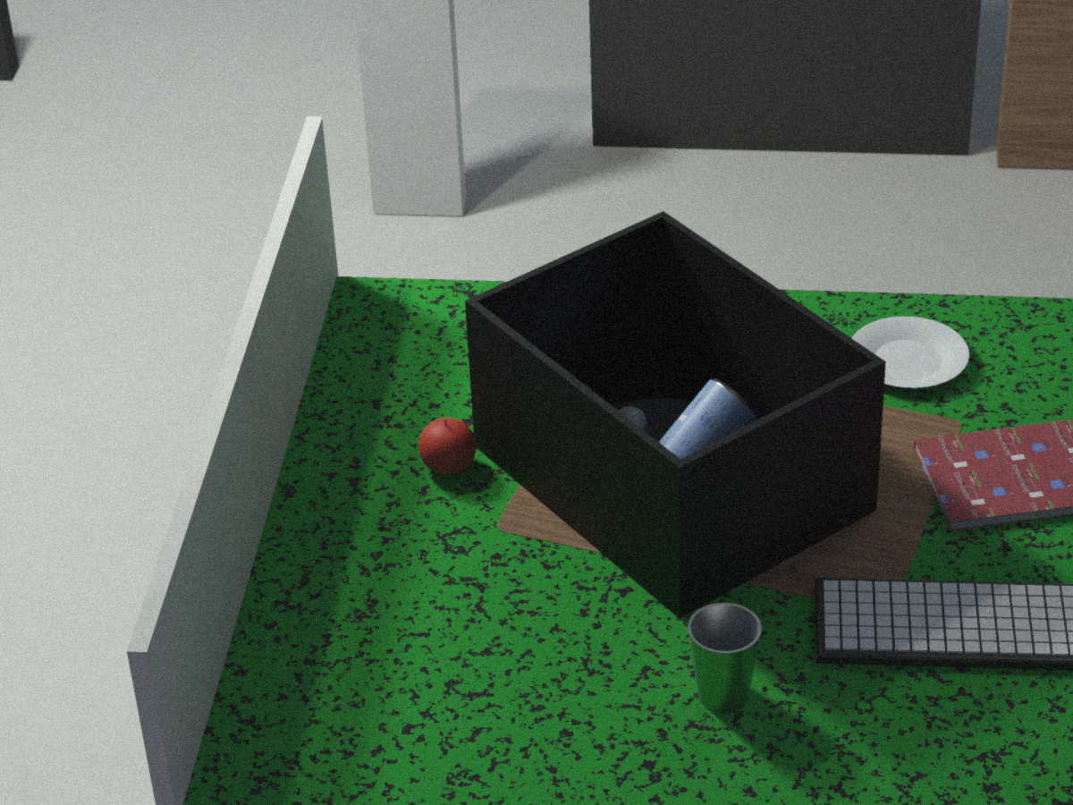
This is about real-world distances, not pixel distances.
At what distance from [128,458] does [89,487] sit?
3.70 inches

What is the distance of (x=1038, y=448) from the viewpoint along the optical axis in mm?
2988

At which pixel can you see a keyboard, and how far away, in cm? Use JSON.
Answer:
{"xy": [944, 623], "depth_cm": 275.1}

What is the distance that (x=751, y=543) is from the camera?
2.808 meters

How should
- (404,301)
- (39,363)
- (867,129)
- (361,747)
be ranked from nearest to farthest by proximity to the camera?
(361,747) → (404,301) → (39,363) → (867,129)

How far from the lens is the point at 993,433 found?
301.4 centimetres

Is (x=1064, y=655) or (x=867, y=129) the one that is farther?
(x=867, y=129)

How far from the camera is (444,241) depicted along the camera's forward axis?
4.711 m

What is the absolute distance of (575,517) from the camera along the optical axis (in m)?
2.905

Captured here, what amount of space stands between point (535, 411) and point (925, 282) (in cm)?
182.7

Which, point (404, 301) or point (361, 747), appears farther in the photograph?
point (404, 301)

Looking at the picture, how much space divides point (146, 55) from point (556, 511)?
2673 mm

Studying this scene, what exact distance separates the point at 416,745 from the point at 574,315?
63.2 centimetres

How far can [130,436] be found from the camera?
4271 mm

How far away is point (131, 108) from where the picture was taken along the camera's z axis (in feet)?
16.870

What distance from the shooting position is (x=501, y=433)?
2.978m

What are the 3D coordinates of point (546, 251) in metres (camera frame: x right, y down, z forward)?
(0.019, -0.284, 4.670)

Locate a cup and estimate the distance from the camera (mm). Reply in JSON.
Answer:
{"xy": [724, 654], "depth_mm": 2606}

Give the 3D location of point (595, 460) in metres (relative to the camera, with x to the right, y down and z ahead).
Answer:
(0.066, 0.065, 2.809)
